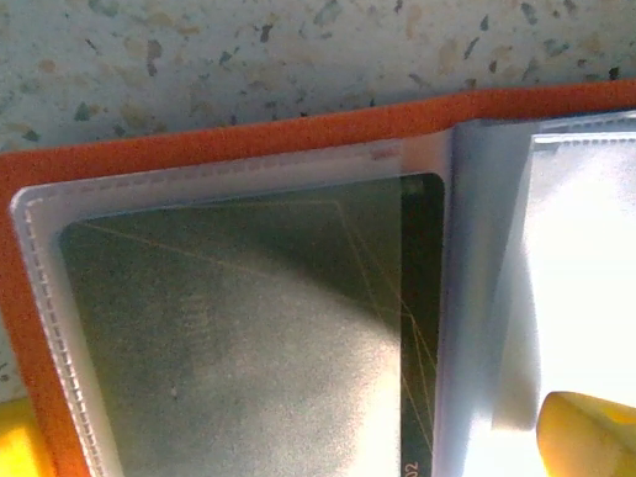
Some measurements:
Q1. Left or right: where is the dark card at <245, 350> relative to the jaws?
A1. left

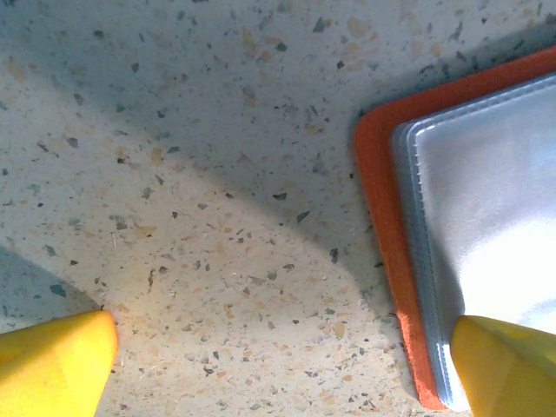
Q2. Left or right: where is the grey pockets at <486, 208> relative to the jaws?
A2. right

